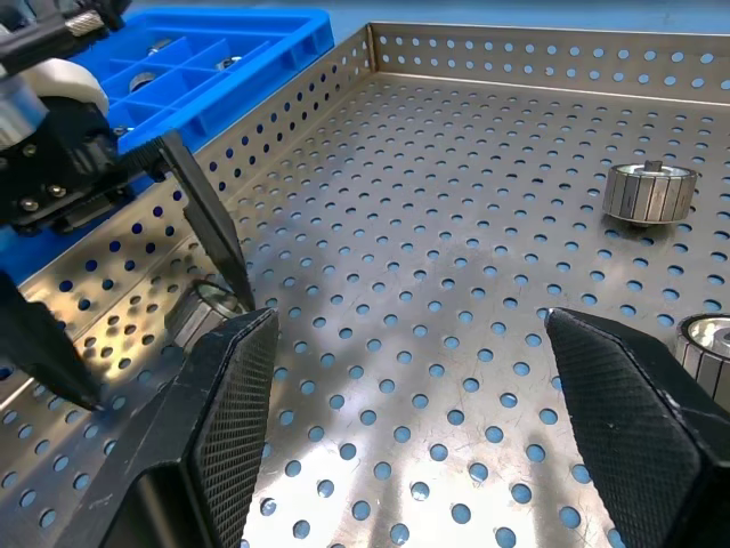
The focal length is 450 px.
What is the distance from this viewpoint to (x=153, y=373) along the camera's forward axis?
22.0cm

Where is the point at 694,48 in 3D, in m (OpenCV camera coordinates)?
(0.210, -0.141, 0.277)

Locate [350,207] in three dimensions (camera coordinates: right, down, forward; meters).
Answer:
(-0.004, -0.042, 0.277)

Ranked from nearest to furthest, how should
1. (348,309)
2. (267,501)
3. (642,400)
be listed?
(642,400)
(267,501)
(348,309)

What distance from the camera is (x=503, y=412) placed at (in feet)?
0.577

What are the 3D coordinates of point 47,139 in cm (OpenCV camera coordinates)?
(-11.0, -4.8, 15.9)

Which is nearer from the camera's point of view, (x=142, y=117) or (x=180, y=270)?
(x=180, y=270)

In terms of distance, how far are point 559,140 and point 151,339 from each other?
273mm

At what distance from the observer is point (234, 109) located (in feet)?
0.958

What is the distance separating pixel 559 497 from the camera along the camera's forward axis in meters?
0.153

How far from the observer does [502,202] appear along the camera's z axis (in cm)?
25.7

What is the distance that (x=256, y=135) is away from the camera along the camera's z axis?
305 mm

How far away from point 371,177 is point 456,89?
0.125 meters

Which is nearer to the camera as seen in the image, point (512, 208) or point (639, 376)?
point (639, 376)

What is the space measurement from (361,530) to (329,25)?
0.338 metres

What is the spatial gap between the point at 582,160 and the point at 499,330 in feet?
0.450

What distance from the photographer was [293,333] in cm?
22.0

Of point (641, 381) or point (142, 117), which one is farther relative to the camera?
point (142, 117)

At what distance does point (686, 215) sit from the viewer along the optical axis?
0.210 meters

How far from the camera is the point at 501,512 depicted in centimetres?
15.3

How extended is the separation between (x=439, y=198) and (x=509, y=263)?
0.220 ft

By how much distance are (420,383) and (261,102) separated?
213 mm

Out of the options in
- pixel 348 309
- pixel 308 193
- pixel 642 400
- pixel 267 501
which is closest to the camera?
pixel 642 400
